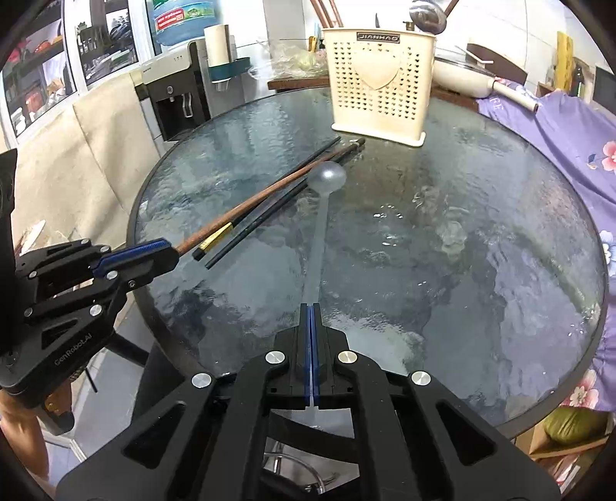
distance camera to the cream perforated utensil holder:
23.8 centimetres.
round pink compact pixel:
No round pink compact visible.
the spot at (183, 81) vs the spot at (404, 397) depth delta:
55.9 centimetres.
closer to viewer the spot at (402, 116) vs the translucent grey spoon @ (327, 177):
The translucent grey spoon @ (327, 177).
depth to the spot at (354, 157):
26.0 centimetres.
